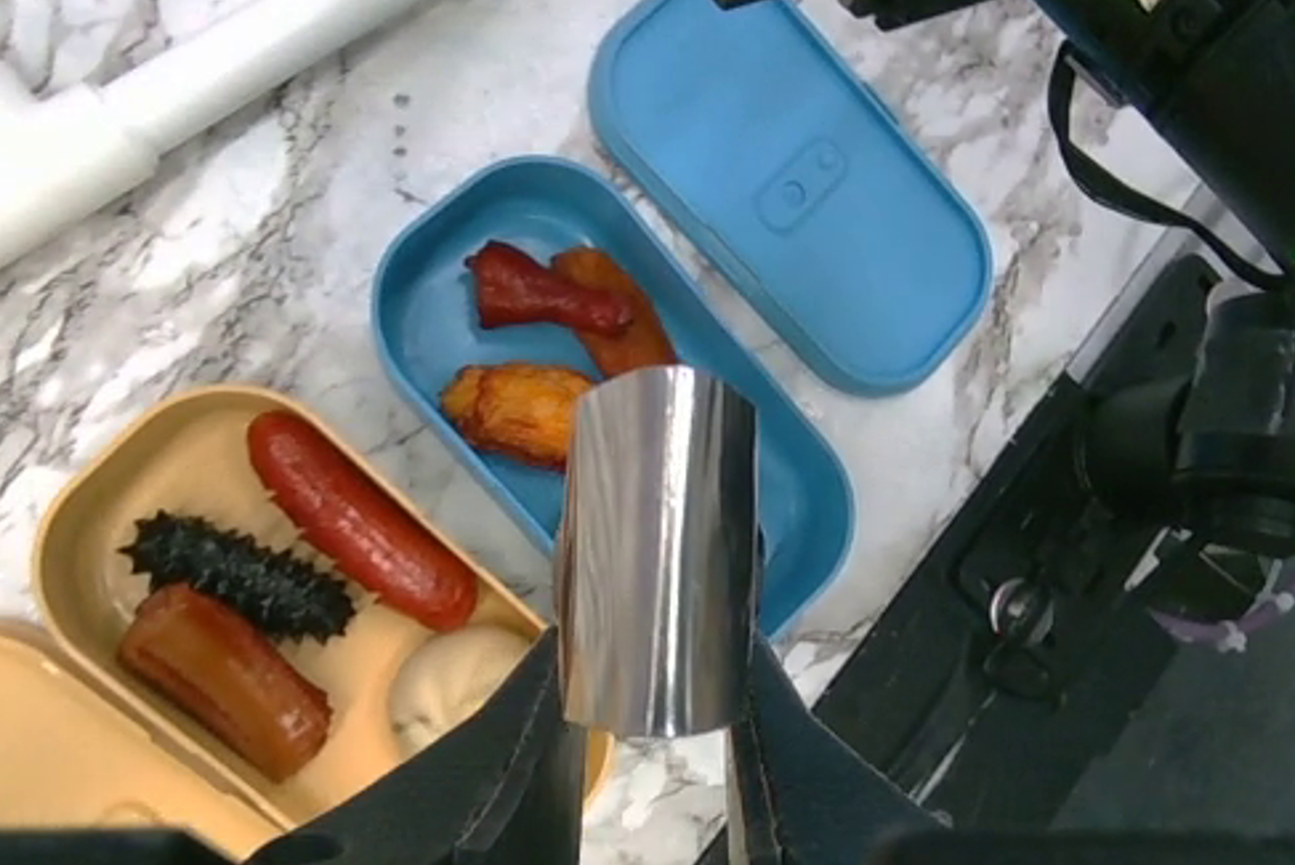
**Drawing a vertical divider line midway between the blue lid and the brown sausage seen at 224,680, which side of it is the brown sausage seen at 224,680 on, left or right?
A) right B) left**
B)

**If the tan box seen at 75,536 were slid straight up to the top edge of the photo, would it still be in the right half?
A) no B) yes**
A)

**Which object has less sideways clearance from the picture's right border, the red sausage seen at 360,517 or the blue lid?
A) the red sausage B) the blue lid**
B)

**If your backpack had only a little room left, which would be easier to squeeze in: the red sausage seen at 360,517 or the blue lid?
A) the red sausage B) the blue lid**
A)

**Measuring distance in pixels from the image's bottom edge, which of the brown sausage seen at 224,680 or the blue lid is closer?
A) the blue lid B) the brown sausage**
B)

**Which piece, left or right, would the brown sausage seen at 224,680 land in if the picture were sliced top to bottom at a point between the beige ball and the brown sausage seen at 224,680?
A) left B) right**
A)

